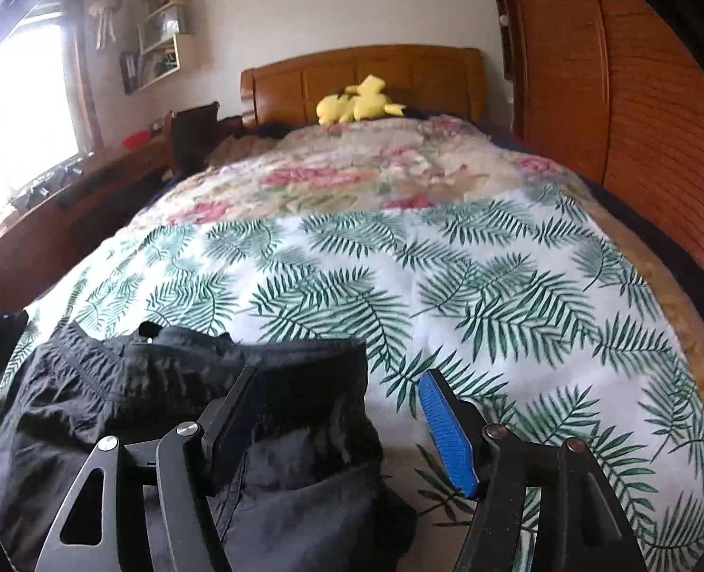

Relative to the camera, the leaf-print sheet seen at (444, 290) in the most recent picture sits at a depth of 0.3 metres.
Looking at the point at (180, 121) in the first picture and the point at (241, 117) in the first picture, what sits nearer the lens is the point at (180, 121) in the first picture.
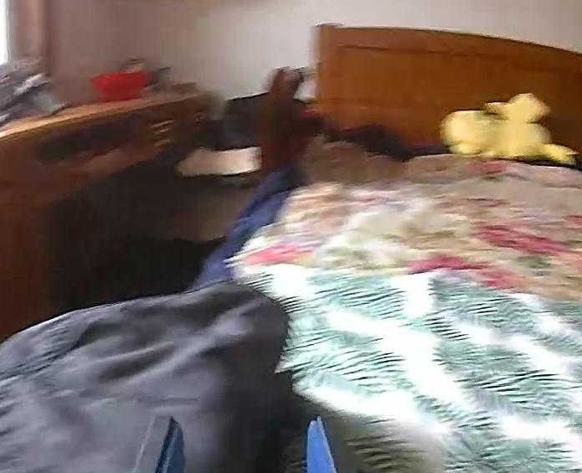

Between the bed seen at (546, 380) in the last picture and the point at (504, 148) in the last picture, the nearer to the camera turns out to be the bed seen at (546, 380) in the last picture.
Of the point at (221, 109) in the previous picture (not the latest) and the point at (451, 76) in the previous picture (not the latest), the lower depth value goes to the point at (451, 76) in the previous picture (not the latest).
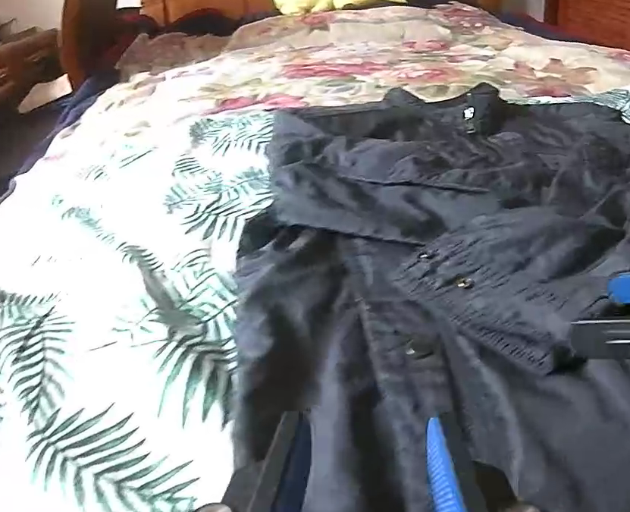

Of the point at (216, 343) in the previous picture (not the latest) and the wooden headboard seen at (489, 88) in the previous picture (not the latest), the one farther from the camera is the wooden headboard seen at (489, 88) in the previous picture (not the latest).
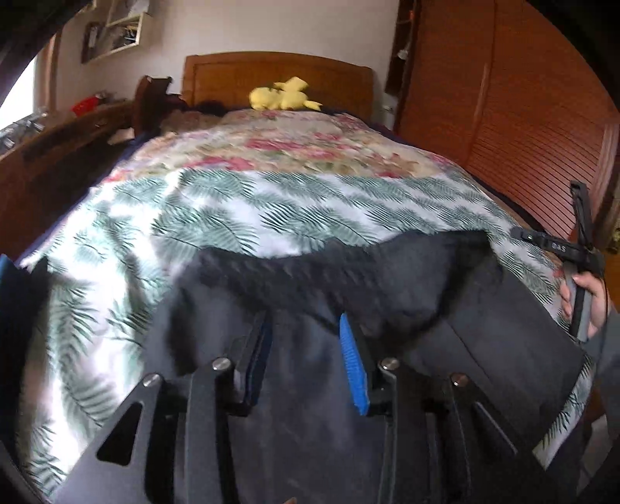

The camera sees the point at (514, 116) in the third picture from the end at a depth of 1.8 metres.
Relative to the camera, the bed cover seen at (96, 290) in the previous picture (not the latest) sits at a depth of 0.3 metres.
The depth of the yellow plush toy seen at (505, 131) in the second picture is 1.8 metres.
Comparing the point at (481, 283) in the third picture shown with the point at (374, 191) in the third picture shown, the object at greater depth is the point at (374, 191) in the third picture shown.
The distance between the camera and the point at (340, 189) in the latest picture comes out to 0.6 metres.
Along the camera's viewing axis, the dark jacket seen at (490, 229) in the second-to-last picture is 0.3 metres out.
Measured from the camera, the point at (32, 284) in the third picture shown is 0.4 metres away.
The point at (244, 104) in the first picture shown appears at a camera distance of 1.5 metres.
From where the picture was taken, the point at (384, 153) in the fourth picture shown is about 0.9 metres away.
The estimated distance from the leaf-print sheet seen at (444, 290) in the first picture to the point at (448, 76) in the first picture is 1.6 metres.
